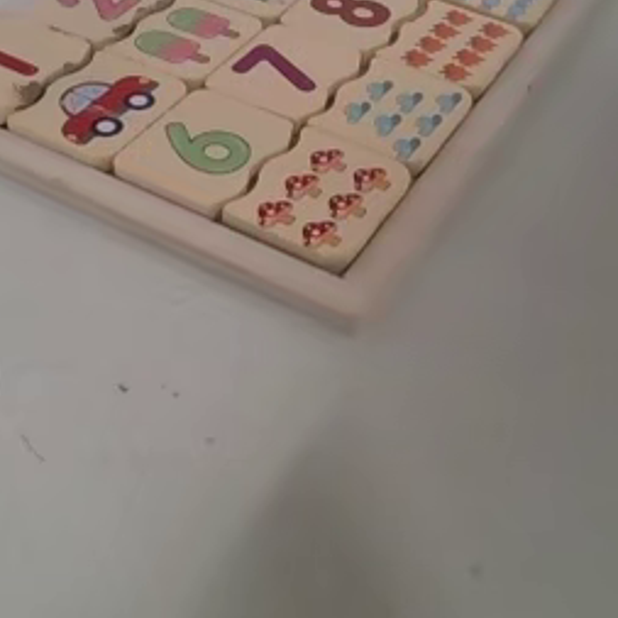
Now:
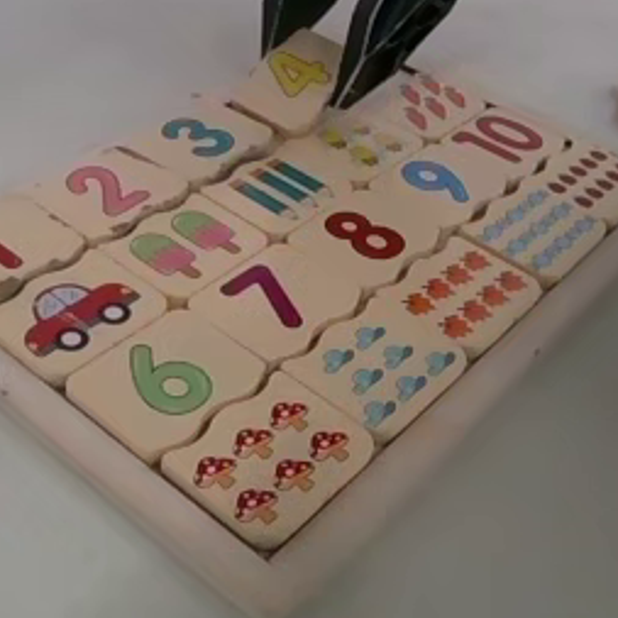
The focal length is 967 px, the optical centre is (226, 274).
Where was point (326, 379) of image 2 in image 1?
[351, 128]
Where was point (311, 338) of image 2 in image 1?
[327, 97]
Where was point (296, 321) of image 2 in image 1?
[310, 85]
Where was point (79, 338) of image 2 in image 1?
[113, 125]
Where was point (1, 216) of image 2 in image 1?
[3, 32]
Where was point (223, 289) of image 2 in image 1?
[234, 68]
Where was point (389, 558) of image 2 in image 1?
[446, 262]
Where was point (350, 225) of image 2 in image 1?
[335, 2]
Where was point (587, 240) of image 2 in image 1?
out of view
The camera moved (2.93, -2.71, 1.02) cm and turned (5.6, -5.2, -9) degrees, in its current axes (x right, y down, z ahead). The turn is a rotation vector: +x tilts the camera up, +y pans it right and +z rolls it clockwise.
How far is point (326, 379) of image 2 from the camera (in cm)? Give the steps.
Match in image 1: (351, 128)
Lens distortion: small
Corrected for the turn = (351, 128) rotated by (-5.6, 5.2, 9) degrees = (454, 250)
Shift in y = 250 - 379 = -129 px
Pixels from centre = 250 - 274 = -24 px
Depth = (focal length * move down - pixels from centre * move ahead) / shift = (967 * (-2.71) - (-24) * 1.02) / (-129) = (-2620.57 - (-24.48)) / (-129) = -2596.09 / (-129) = 20.1 cm
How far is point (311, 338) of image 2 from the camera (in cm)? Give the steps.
Match in image 1: (327, 97)
Lens distortion: small
Corrected for the turn = (327, 97) rotated by (-5.6, 5.2, 9) degrees = (434, 216)
Shift in x = 434 - 311 = 123 px
Pixels from centre = 434 - 226 = 208 px
Depth = (focal length * move right - pixels from centre * move ahead) / shift = (967 * 2.93 - 208 * 1.02) / 123 = (2833.31 - 212.16) / 123 = 2621.15 / 123 = 21.3 cm
